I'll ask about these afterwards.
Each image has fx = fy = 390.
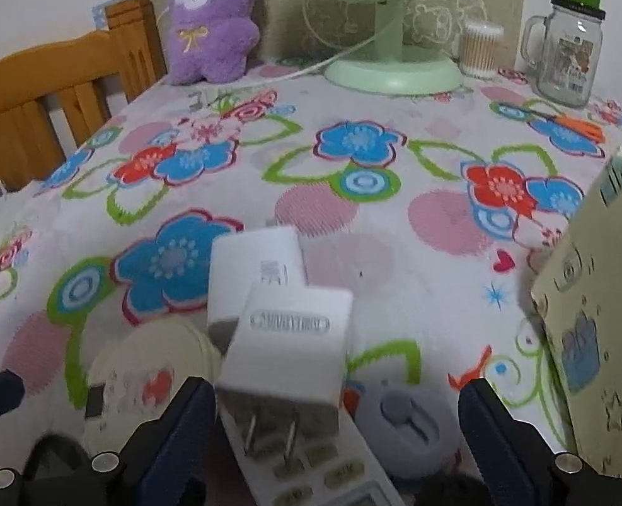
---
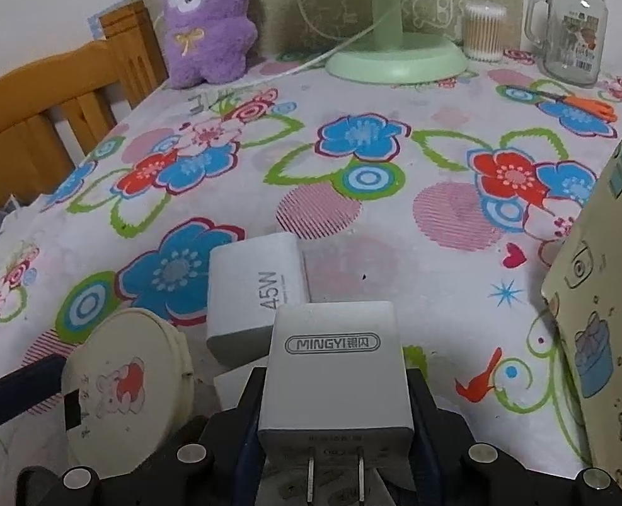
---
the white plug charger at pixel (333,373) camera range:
9.9 centimeters
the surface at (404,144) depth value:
28.6 centimeters
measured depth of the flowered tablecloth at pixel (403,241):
21.1 centimeters
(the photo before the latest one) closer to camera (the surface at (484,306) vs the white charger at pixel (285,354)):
The white charger at pixel (285,354)
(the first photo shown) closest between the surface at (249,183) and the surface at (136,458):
The surface at (136,458)
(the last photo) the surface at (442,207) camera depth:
22.7 centimeters
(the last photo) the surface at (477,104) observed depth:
32.6 centimeters
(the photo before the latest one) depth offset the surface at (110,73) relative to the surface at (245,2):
11.8 centimeters
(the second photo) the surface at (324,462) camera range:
9.6 centimeters
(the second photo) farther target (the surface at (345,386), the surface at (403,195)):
The surface at (403,195)
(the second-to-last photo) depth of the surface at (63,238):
25.6 centimeters
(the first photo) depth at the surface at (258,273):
17.5 centimeters
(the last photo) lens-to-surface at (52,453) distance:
14.7 centimeters
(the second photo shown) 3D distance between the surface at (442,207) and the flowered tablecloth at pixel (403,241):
3.9 centimeters
